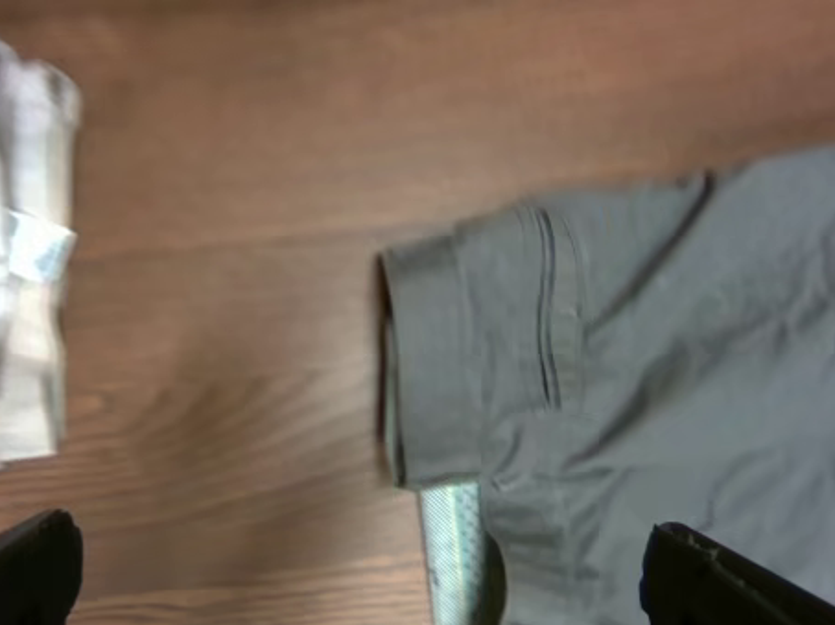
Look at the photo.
whats the distance gripper tips -> the grey cloth at (668, 349)
1) 78.1 cm
2) 36.6 cm
3) 166.6 cm
4) 17.1 cm
Answer: 2
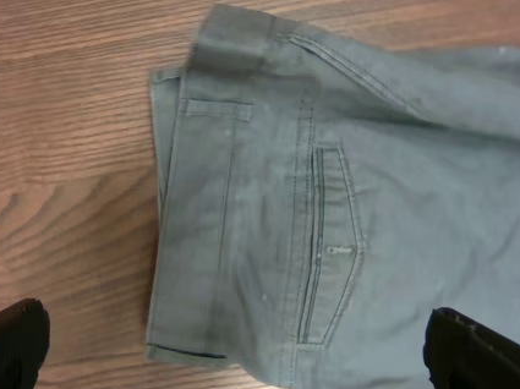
whats the distance gripper tips -> the grey cloth at (393, 185)
1) 204.5 cm
2) 21.9 cm
3) 97.2 cm
4) 46.2 cm
Answer: 2
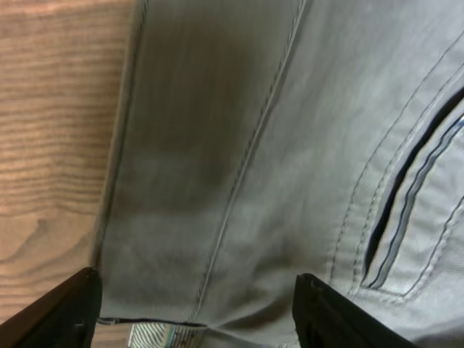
whats the distance gripper tips -> the grey cloth at (298, 100)
1) 7.9 cm
2) 12.2 cm
Answer: 1
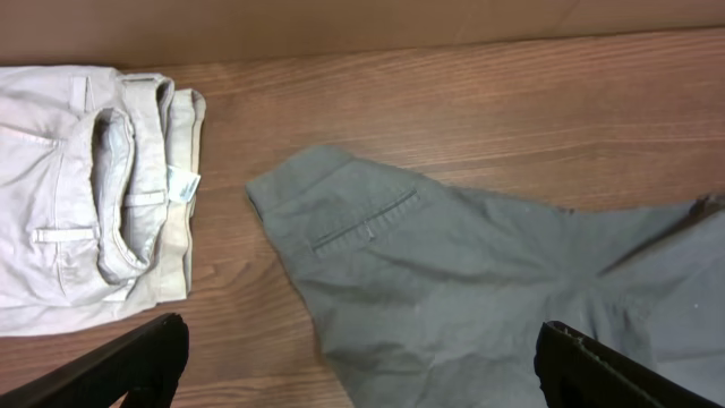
whats the distance gripper tips -> the grey cloth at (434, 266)
1) 34.3 cm
2) 16.1 cm
Answer: 1
